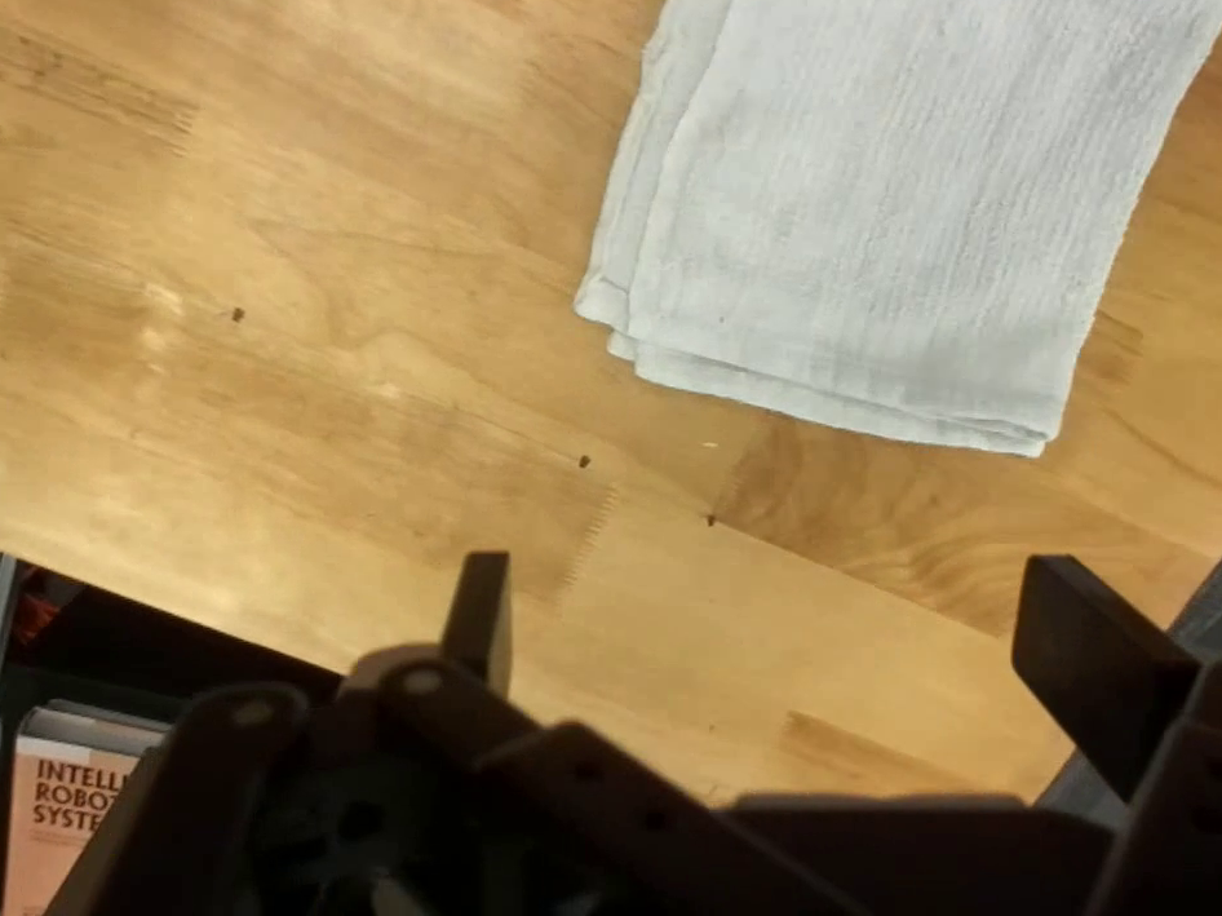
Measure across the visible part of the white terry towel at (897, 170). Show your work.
Physical span: about 20.4 cm
Edges: (633, 105), (1126, 227)
Span in pixels = sqrt((1126 - 633)^2 + (227 - 105)^2) = 508 px
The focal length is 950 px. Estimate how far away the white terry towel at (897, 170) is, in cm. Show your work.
Distance from the camera = focal length * physical span / span in pixels = 950 * 20.4 / 508 = 38.1 cm
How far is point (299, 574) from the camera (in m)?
0.443
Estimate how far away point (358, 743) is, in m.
0.111
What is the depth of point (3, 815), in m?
0.901
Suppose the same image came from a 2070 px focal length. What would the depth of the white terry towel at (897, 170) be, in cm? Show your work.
Distance from the camera = focal length * physical span / span in pixels = 2070 * 20.4 / 508 = 83.1 cm
